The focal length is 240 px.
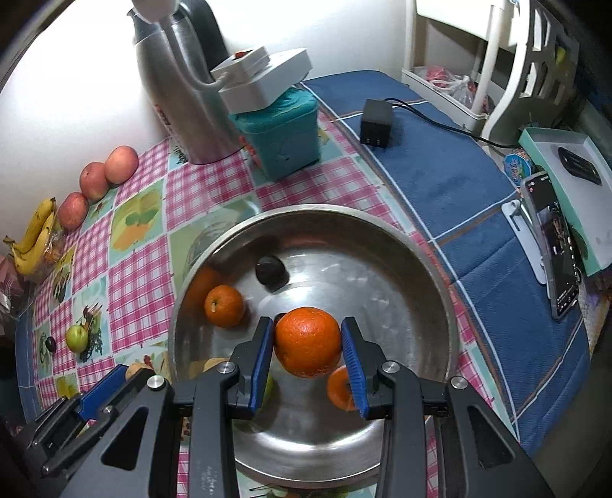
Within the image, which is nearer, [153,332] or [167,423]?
[167,423]

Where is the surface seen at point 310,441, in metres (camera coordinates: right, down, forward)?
(0.005, 0.147, 0.153)

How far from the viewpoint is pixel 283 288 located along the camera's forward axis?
0.210 meters

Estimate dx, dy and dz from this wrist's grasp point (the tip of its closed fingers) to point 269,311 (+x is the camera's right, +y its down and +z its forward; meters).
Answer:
(-0.033, 0.006, 0.074)

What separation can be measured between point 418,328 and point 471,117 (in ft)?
1.289

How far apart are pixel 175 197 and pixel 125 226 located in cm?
10.1

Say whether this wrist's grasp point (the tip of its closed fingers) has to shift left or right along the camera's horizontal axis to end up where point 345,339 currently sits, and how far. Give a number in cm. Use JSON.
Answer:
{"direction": "right", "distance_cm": 1.8}

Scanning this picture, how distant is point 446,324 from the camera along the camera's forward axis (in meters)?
0.147

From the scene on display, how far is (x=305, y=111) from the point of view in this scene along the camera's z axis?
7.48 inches

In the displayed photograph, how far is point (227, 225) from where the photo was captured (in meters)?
0.245

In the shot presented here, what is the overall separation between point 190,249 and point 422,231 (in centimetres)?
24.8

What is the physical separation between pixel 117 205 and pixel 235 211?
253mm

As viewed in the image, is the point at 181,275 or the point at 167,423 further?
the point at 181,275

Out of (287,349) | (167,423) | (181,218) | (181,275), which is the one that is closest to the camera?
(167,423)

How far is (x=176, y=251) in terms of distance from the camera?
242mm

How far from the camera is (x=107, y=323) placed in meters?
0.219

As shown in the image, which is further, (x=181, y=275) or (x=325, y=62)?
(x=325, y=62)

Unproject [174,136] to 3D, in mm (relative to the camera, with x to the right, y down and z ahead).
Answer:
(-179, -174, 251)

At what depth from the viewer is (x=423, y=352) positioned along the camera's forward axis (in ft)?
0.531

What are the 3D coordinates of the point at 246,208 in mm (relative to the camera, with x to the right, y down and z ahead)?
(-64, -60, 249)

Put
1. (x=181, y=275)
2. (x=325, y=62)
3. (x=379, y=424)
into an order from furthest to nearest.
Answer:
(x=325, y=62), (x=181, y=275), (x=379, y=424)

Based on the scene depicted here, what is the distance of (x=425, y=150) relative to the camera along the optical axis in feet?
0.832

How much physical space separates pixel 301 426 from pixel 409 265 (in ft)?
0.524

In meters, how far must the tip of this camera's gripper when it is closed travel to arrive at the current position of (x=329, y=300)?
0.074

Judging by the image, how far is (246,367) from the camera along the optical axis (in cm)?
7.9

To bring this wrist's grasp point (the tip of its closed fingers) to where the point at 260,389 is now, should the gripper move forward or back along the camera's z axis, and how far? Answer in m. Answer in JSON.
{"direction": "back", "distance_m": 0.055}

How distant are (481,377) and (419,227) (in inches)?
6.29
